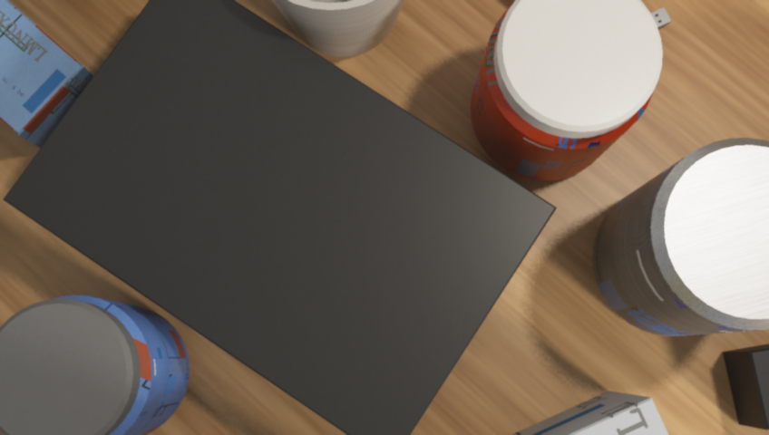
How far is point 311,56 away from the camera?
405 millimetres

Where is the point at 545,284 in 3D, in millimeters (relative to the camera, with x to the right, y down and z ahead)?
(79, 33, 456)

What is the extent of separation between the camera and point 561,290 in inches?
17.94

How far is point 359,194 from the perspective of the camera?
0.396 metres

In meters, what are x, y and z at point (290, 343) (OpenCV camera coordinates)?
(-0.039, 0.053, 0.387)

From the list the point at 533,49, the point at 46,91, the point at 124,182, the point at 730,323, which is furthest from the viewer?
the point at 46,91

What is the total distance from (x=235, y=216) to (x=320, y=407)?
8.8 centimetres

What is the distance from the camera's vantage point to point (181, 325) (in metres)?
0.454

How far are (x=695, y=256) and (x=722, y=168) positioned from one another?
3.6 cm

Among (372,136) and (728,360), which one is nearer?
(372,136)

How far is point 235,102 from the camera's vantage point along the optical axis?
0.402m

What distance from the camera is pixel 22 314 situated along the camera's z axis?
357mm

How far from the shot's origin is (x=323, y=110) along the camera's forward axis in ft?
1.318

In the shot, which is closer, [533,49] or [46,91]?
[533,49]

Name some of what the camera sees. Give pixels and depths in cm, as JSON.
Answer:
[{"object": "can", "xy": [692, 245], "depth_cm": 34.8}]

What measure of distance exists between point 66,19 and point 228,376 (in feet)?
0.661

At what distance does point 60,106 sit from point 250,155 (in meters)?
0.110

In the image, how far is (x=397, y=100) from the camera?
0.470 meters
